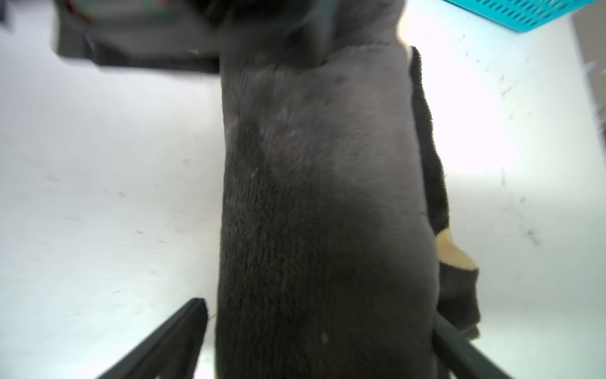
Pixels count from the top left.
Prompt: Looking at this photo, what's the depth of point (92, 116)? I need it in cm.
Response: 13.4 centimetres

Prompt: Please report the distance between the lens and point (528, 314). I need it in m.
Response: 0.208 metres

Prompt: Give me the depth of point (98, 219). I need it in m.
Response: 0.125 metres

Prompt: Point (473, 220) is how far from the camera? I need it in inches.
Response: 8.2 inches

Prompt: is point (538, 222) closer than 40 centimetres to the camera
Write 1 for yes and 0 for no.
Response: 1

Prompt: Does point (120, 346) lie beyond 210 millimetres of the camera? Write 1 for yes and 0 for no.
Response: 0

